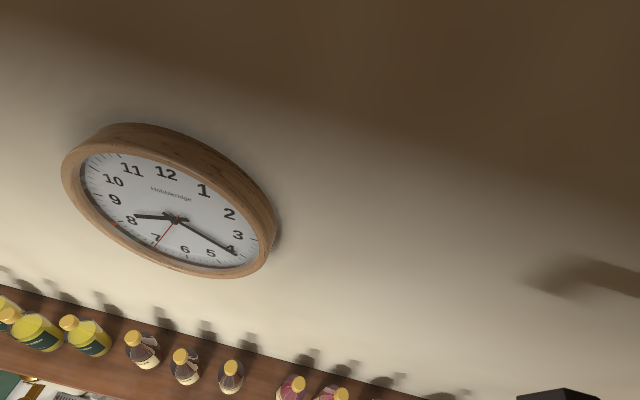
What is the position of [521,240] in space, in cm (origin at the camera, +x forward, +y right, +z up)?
(36.7, 26.0, -5.2)

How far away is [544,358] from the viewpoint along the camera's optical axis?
61.5cm

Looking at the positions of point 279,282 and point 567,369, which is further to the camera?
point 567,369

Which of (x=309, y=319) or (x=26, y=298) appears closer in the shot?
(x=309, y=319)

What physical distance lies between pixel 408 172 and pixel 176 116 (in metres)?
0.272

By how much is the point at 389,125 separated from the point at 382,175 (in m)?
0.066

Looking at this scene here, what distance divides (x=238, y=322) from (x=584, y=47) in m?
0.881

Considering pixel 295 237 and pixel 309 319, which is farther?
pixel 309 319

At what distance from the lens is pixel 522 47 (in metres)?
0.217

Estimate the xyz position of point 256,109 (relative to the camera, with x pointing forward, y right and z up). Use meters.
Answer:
(0.299, -0.067, 0.095)

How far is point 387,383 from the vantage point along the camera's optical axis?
1008 mm

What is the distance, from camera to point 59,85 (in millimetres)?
324

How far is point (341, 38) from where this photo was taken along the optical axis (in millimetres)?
235

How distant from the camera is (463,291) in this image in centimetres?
48.1

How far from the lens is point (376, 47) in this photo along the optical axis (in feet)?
0.772

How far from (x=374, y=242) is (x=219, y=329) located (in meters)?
0.716

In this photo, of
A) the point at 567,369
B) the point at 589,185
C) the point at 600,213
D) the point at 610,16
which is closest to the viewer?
the point at 610,16

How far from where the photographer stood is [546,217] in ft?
1.091

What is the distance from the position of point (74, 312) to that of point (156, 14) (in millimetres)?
1163

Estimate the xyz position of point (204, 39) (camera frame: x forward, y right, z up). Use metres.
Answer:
(0.256, -0.104, 0.145)

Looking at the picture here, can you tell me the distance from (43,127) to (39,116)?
19 mm

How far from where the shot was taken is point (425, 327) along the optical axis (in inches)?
24.10

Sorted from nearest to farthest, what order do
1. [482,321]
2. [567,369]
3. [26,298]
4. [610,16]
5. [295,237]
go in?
1. [610,16]
2. [295,237]
3. [482,321]
4. [567,369]
5. [26,298]
